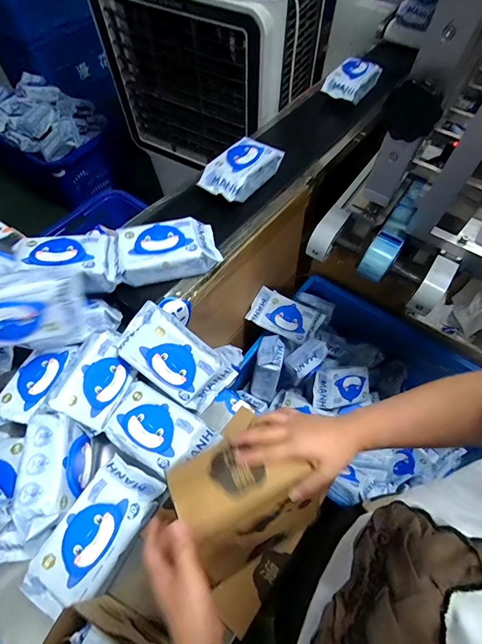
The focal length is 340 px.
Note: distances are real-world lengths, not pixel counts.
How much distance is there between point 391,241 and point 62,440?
0.67 m

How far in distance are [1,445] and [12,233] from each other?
55.9 centimetres

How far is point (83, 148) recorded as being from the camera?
5.748 feet

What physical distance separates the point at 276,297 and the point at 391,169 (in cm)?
46.8

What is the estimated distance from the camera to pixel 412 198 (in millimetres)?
684

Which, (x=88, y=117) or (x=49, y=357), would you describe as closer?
(x=49, y=357)

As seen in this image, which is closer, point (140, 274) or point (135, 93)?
point (140, 274)

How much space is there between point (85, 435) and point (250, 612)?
0.38 m

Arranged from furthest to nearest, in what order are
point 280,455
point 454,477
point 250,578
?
point 250,578, point 280,455, point 454,477

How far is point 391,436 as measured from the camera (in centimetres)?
40.8

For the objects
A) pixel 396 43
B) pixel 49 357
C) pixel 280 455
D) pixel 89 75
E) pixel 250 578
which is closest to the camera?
pixel 280 455

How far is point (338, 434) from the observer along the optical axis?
43.0 centimetres

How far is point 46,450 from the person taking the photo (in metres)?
0.53

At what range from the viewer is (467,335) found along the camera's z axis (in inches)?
57.71

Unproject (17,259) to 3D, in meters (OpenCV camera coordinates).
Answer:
(-0.423, -0.118, 0.635)

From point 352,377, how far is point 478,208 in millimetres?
526

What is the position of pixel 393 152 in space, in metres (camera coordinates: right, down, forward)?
(0.236, -0.262, 0.521)

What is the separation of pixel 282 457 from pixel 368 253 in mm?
414

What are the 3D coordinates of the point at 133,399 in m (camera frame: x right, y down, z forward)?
(-0.196, 0.142, 0.612)

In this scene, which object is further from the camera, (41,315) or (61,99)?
(61,99)

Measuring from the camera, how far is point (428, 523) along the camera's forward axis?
0.23m

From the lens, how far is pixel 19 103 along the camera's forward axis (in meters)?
1.51

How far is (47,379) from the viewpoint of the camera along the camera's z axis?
617mm
